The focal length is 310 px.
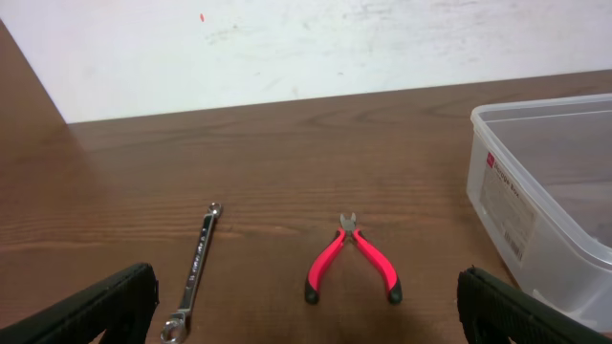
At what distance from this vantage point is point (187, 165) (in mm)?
463

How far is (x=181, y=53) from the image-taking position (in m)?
0.556

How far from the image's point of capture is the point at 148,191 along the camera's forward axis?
1.380 feet

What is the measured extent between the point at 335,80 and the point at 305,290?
0.419 meters

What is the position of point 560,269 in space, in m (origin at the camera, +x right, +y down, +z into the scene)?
(0.167, 0.064, 0.203)

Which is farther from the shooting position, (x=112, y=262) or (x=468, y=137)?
(x=468, y=137)

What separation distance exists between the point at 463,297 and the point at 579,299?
0.176m

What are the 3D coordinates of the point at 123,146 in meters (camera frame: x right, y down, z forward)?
(-0.322, -0.046, 0.538)

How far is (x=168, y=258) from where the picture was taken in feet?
1.055

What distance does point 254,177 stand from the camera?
1.376ft

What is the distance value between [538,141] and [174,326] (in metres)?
0.390

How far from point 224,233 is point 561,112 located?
1.200 ft

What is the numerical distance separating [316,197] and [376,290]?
0.447 feet

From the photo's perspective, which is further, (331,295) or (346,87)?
(346,87)

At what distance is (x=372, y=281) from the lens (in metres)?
0.271

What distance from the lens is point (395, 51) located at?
545 millimetres

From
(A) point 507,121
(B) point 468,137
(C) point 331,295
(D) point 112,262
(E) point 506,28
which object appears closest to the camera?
(C) point 331,295

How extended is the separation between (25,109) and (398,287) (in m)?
0.704

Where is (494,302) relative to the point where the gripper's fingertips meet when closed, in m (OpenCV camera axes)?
(0.048, -0.001, -0.018)

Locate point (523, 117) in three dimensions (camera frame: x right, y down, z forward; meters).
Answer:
(0.211, -0.055, 0.302)

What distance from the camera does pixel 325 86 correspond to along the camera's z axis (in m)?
0.587

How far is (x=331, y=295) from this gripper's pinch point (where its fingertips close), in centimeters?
18.6

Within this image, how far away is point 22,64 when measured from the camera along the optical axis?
1.842ft

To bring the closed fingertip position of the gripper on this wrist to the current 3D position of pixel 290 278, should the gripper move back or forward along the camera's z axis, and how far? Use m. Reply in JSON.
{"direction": "forward", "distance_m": 0.189}

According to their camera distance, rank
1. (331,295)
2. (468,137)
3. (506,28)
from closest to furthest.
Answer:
(331,295) < (468,137) < (506,28)

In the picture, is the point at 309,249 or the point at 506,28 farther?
the point at 506,28

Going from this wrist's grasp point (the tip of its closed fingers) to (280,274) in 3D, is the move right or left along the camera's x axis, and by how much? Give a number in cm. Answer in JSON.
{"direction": "left", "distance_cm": 2.5}
